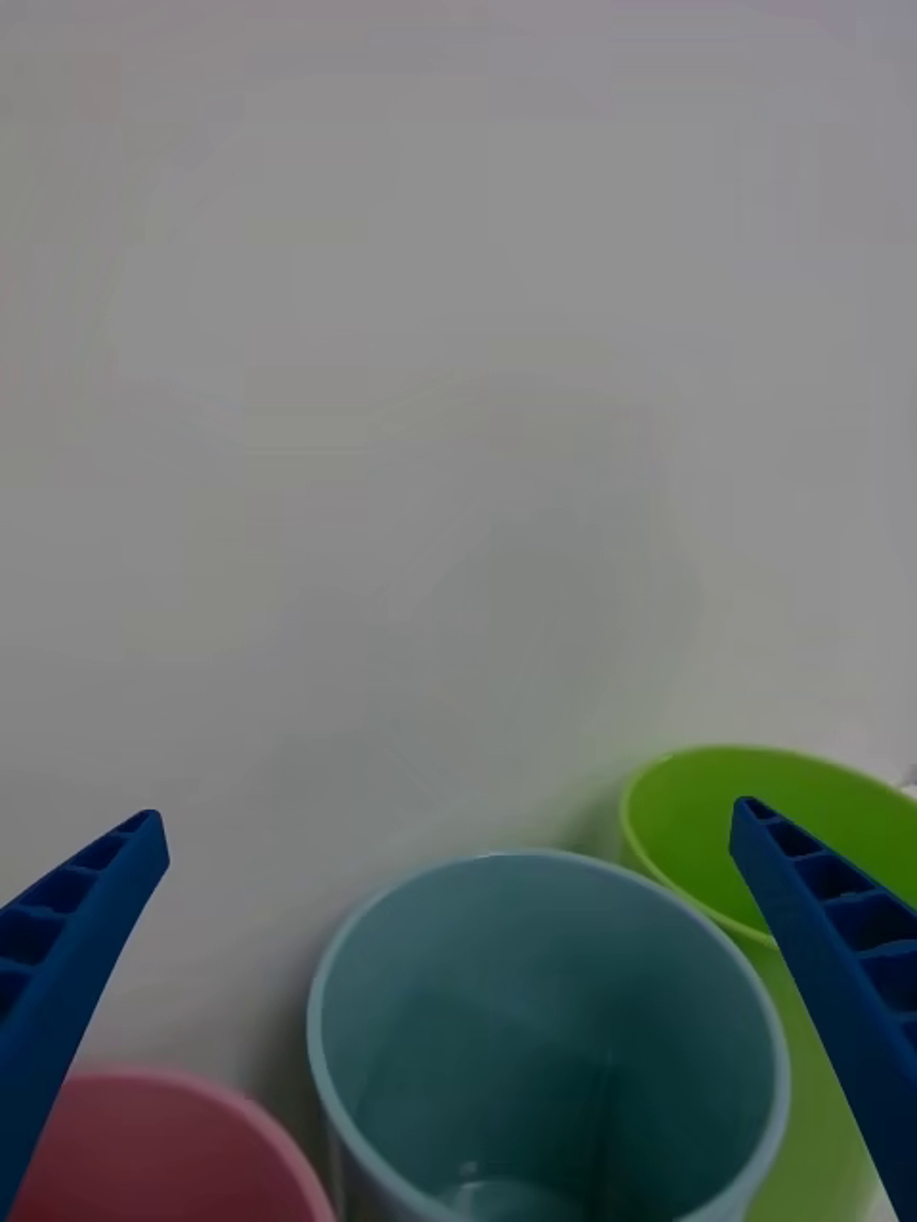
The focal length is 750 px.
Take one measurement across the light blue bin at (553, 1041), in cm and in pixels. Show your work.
Actual size ≈ 16.0 cm
Edges: (308, 1037), (782, 1037)
Apparent size = 782 - 308 = 474 px
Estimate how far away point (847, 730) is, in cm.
59.9
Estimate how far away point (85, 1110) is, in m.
0.232
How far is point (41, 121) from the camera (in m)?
0.181
